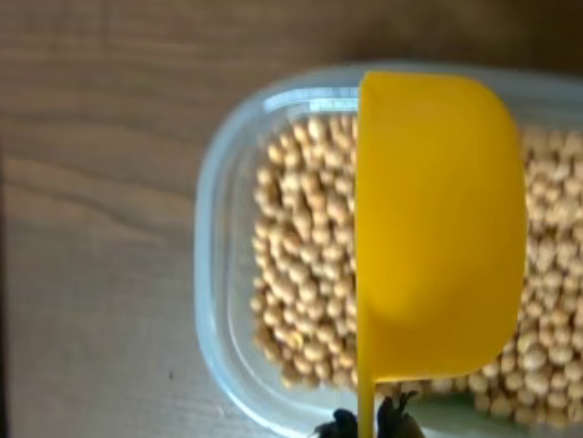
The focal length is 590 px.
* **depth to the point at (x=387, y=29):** 22.8 centimeters
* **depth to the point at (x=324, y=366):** 19.8 centimeters
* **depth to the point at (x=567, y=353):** 17.8 centimeters
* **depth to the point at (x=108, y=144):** 27.9 centimeters
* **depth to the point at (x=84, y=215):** 28.9 centimeters
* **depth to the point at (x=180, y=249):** 27.6 centimeters
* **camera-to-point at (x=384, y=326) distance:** 9.5 centimeters
